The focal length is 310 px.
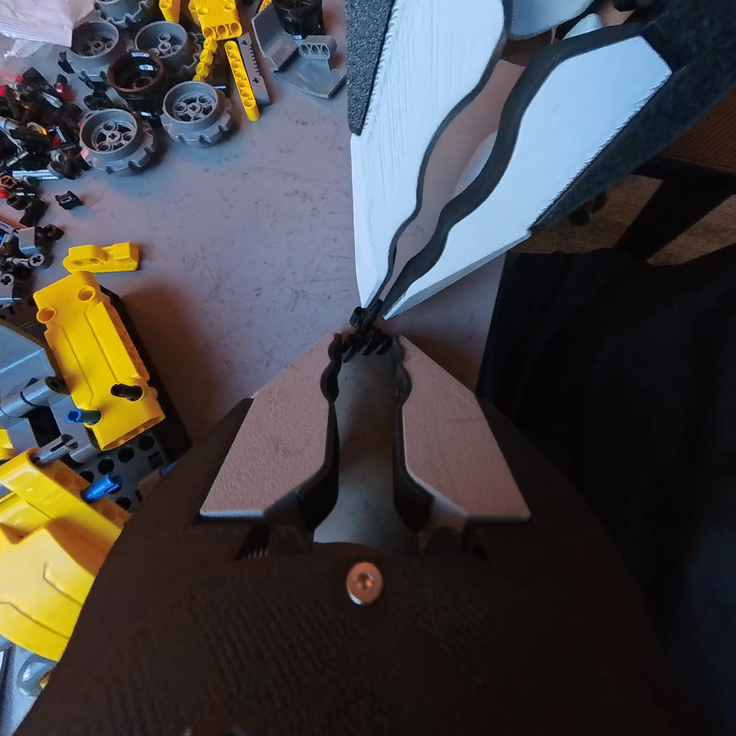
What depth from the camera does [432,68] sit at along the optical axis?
2.90 inches

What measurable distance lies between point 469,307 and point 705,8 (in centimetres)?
10.7

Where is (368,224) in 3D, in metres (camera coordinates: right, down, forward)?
(0.000, -0.048, 0.103)

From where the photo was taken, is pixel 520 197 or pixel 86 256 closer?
pixel 520 197

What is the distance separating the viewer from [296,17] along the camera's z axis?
0.182 metres

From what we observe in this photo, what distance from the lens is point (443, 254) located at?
0.345 feet

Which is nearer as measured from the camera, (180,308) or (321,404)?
(321,404)

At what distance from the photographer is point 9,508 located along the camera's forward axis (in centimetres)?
8.2

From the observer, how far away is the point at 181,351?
153 mm

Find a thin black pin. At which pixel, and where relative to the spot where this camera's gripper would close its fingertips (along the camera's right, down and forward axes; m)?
(363, 316), offset (-0.002, -0.009, -0.007)

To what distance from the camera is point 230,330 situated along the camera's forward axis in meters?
0.156

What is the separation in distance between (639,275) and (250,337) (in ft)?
0.834

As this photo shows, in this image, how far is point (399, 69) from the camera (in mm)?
75

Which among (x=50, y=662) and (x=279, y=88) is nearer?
(x=50, y=662)

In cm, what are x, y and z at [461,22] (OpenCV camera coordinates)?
(2.1, -7.6, 6.8)

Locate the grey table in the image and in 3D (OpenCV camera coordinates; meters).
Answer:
[258, 239], at (-0.060, -0.070, 0.169)

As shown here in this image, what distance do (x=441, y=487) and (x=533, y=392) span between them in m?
0.155

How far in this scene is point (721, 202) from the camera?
264mm

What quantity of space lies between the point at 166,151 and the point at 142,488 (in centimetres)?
18.9
